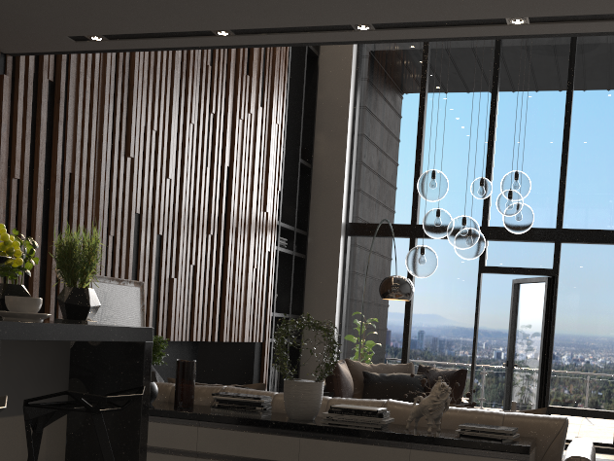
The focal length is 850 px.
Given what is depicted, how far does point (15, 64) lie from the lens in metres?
5.31

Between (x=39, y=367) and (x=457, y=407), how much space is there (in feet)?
7.86

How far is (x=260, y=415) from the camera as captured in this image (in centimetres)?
444

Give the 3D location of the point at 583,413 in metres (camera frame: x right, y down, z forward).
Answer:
(3.17, 2.07, 9.42)

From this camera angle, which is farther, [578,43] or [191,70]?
[578,43]

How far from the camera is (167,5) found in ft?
13.9

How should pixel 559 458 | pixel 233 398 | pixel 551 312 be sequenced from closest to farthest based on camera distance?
pixel 559 458
pixel 233 398
pixel 551 312

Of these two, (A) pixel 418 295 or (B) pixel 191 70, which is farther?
(A) pixel 418 295

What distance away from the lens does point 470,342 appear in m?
10.1

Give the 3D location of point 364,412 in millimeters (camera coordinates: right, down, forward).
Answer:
(293, 919, 4231)

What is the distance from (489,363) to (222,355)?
19.9m

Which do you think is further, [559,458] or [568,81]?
[568,81]

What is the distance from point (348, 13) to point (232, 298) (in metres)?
4.45

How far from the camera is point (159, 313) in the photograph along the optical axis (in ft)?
22.5

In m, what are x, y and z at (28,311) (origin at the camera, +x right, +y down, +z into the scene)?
(-0.79, 0.23, 2.46)

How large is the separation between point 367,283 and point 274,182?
7.00 ft

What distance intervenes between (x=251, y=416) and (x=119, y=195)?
8.19 ft

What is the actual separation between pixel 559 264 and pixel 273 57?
3916 mm

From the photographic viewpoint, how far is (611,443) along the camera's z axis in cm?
936

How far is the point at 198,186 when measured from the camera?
7486mm

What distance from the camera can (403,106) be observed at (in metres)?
10.7

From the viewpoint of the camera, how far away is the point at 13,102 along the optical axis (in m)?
5.28

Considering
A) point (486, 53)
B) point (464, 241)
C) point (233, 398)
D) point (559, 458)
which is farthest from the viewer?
point (486, 53)
